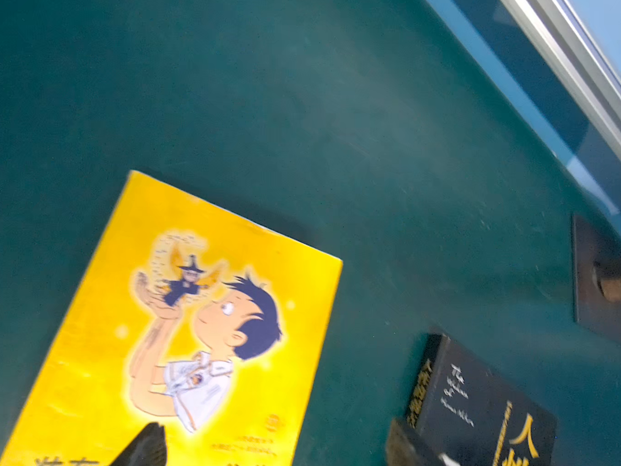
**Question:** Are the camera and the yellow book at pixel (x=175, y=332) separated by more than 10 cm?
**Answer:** yes

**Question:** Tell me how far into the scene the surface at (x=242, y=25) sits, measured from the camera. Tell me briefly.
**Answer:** 24.3 cm.

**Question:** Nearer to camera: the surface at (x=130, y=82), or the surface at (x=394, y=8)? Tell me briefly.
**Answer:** The nearer one is the surface at (x=130, y=82).

